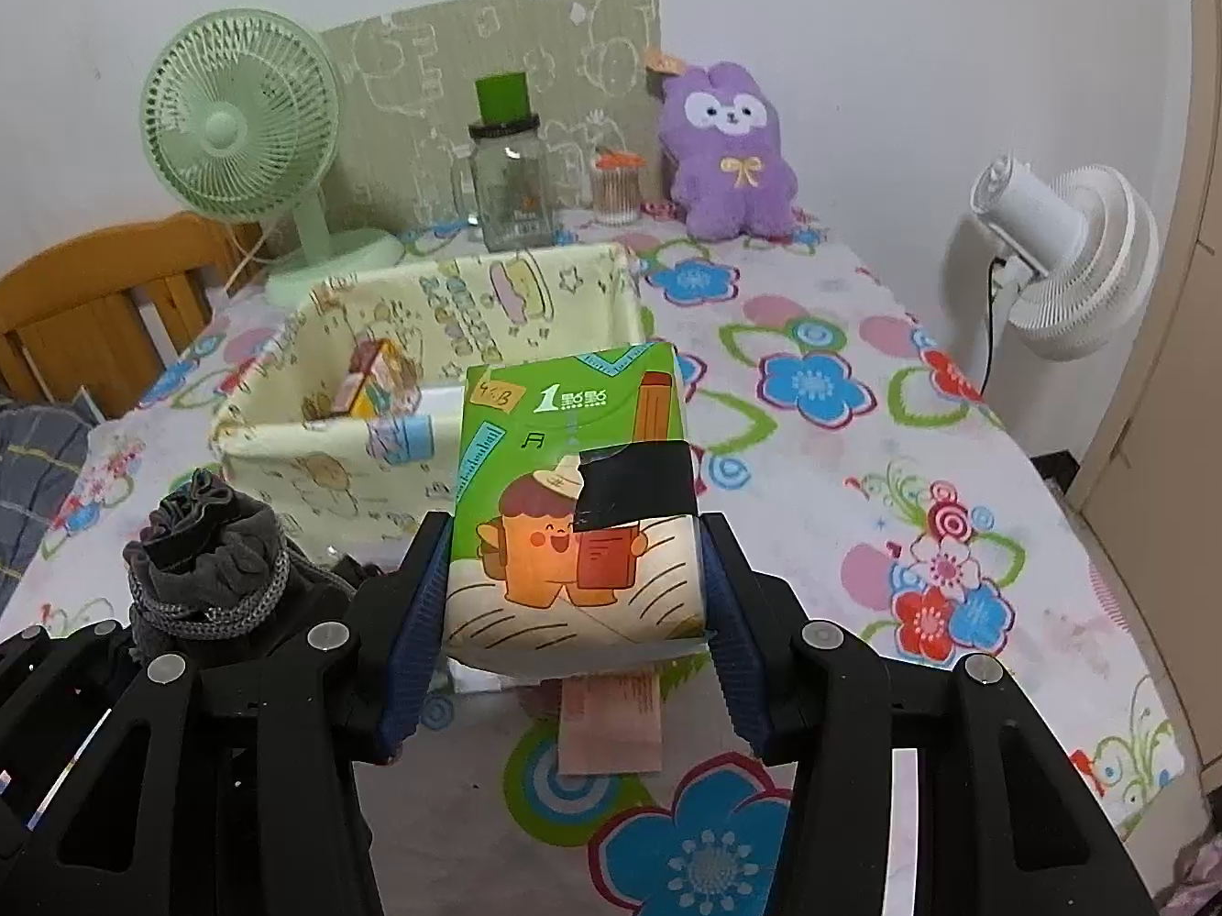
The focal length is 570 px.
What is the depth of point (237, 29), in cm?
35.6
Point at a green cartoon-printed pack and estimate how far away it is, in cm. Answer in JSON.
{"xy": [576, 564], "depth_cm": 10.1}
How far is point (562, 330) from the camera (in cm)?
34.4
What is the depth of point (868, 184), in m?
0.664
